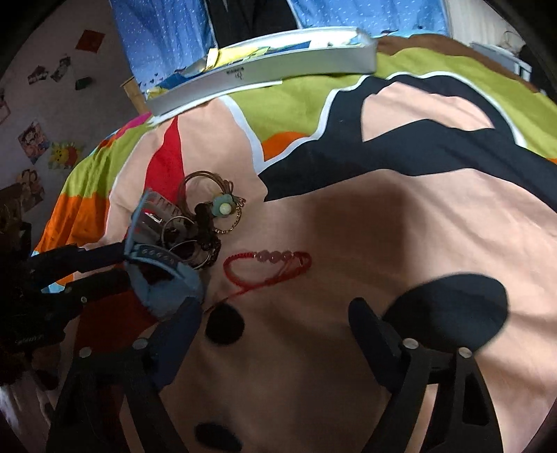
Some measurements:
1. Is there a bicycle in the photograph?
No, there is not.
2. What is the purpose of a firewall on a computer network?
A firewall monitors network traffic and blocks connections that are not permitted.
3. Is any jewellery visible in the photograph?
Yes, it is.
4. Camera-to-box at pixel column 264, row 73 range? A rough figure will do. Tell me briefly.
About 19 centimetres from the camera.
5. Find the distance between the point at column 156, row 139 and the camera. A rough figure will do. Tell me briefly.
The point at column 156, row 139 sits about 27 centimetres away.
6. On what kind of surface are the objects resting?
A patterned bedspread
